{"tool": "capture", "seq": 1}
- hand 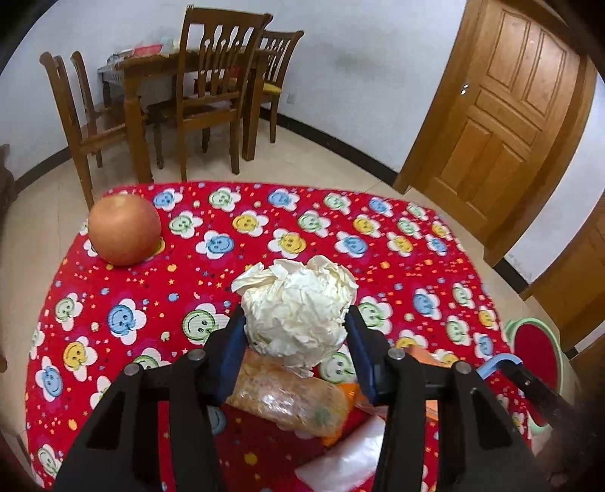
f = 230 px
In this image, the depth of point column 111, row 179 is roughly 108.0 cm.
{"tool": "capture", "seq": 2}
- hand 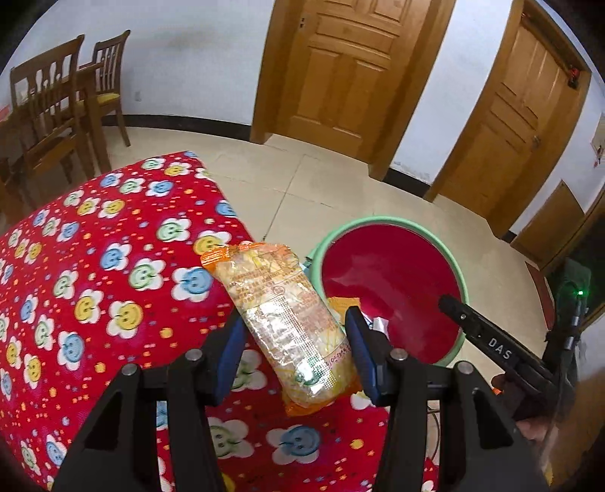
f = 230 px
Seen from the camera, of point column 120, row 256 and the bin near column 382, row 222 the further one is the bin near column 382, row 222.
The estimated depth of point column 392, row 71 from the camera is 110.1 cm.
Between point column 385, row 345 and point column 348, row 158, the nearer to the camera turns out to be point column 385, row 345.
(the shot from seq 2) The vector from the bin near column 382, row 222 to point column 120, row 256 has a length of 35.3 cm.
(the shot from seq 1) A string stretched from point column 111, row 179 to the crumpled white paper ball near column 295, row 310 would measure 163.4 cm.
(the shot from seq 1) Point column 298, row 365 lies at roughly 9.1 cm from the camera.
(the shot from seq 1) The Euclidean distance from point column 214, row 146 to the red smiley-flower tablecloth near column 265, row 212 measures 150.0 cm.
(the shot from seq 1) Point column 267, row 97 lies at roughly 131.6 cm from the camera.
